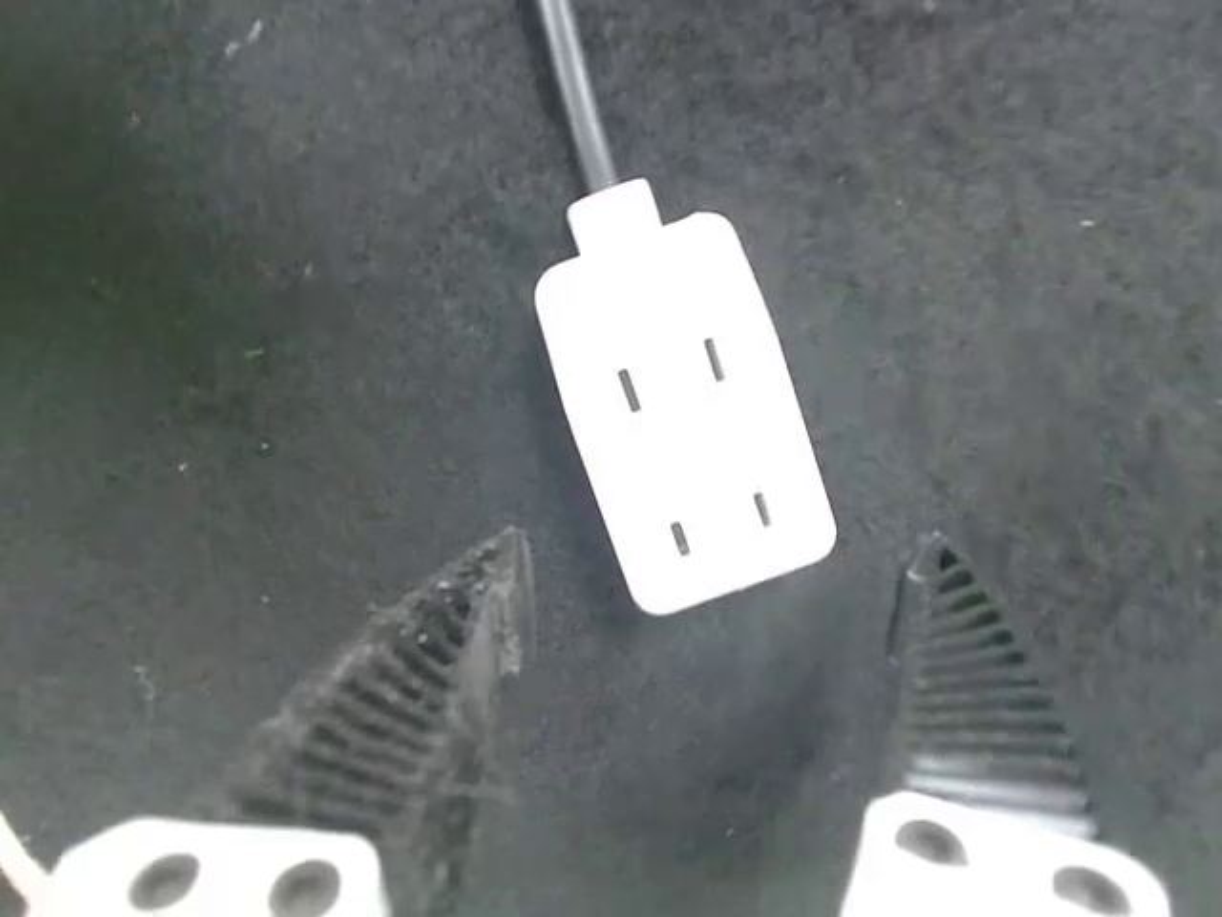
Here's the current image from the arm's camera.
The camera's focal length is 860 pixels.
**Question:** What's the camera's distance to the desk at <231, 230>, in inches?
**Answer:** 5.0 inches

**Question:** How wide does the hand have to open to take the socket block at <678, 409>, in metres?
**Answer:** 0.031 metres

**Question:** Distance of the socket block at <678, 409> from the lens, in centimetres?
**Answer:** 12.0 centimetres

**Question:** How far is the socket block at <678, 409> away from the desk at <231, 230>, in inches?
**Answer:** 2.7 inches

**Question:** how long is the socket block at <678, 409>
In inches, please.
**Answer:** 2.3 inches

